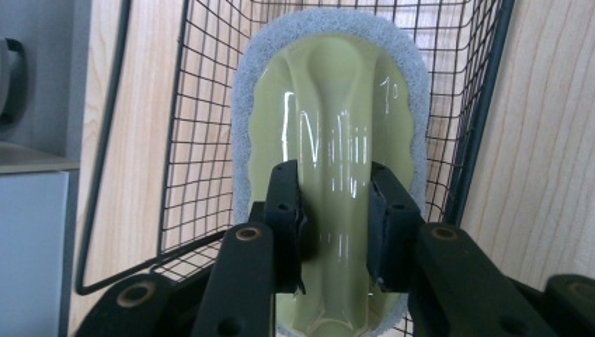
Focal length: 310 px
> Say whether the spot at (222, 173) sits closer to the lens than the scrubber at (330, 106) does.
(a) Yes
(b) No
(b) No
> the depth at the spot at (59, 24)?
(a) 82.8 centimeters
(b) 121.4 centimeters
(b) 121.4 centimeters
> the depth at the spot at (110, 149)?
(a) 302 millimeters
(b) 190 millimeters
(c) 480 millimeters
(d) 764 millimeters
(a) 302 millimeters
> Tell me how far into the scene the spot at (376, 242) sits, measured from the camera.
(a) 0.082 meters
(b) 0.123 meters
(a) 0.082 meters
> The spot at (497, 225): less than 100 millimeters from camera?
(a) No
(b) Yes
(a) No
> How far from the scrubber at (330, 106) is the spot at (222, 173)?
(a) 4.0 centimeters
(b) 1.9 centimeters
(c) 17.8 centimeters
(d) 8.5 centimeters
(c) 17.8 centimeters
